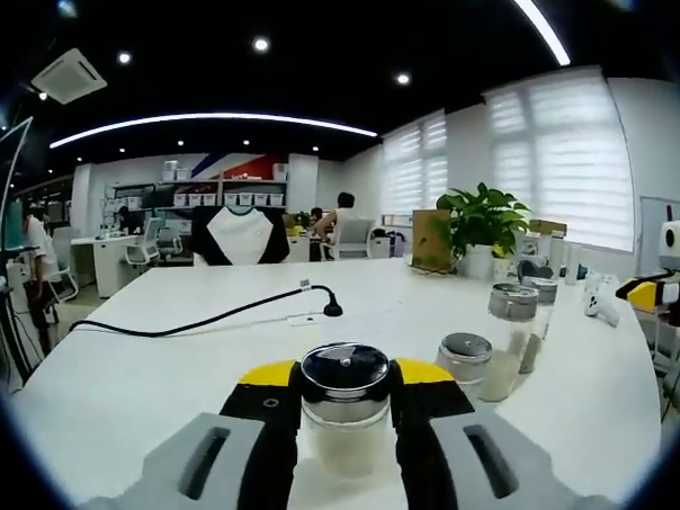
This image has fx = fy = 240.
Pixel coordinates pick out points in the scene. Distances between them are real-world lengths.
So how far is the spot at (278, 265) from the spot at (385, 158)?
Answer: Approximately 383 cm.
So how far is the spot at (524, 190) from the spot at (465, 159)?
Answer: Approximately 91 cm.
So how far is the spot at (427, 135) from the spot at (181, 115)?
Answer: Approximately 377 cm.
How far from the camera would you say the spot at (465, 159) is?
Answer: The depth is 247 cm.
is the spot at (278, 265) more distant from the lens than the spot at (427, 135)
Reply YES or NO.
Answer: NO
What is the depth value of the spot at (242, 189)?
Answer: Roughly 450 cm.
